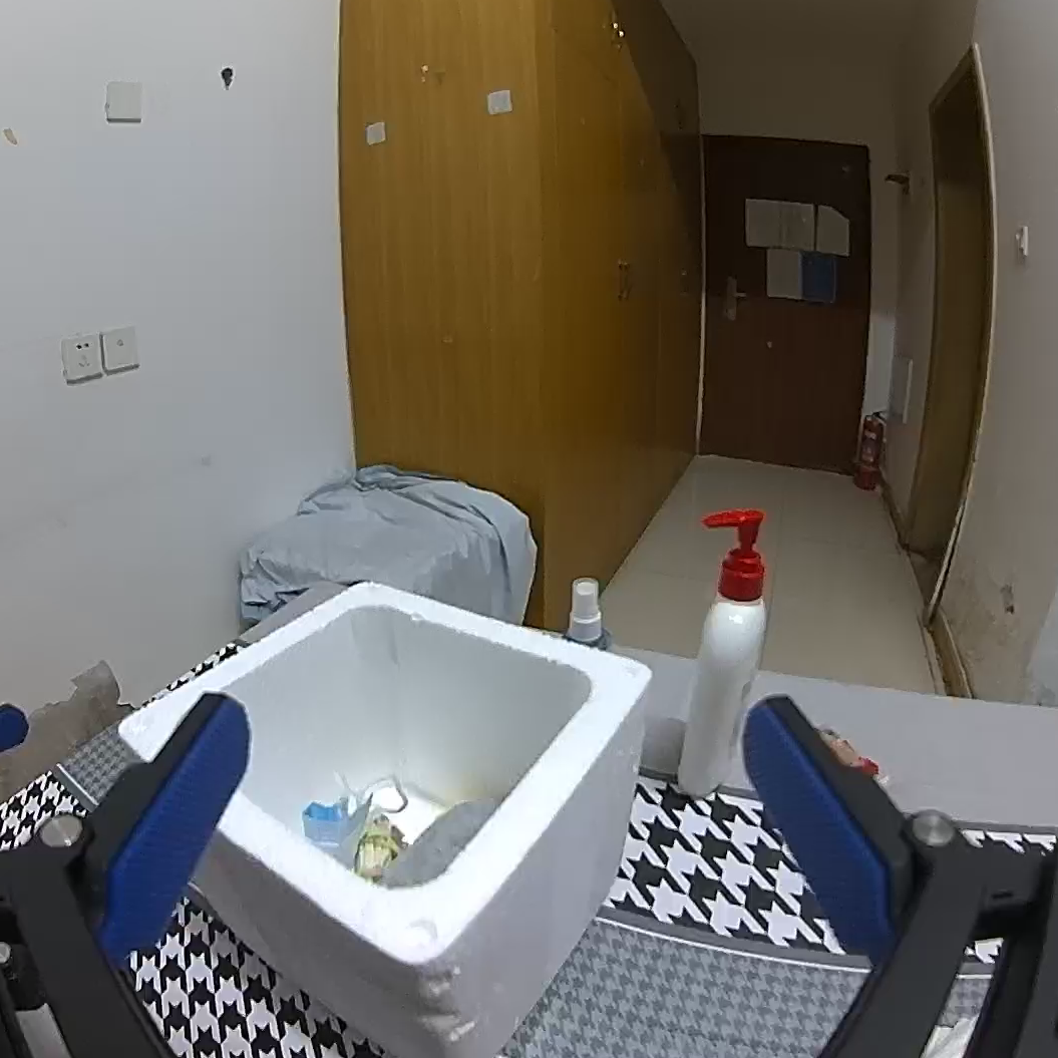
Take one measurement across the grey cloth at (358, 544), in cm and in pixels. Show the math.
Actual span ~ 69.4 cm
Endpoints: (251, 544), (535, 544)
Span in the image = 535 - 251 = 284 px
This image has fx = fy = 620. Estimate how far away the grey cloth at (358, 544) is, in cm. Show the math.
Depth = focal length * actual span / span in the image = 620 * 69.4 / 284 = 151.5 cm
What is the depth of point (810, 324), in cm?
317.9
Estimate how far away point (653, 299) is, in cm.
232.8
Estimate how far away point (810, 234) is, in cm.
298.0
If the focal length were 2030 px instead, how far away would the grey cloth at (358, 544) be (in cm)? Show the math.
Depth = focal length * actual span / span in the image = 2030 * 69.4 / 284 = 496.1 cm
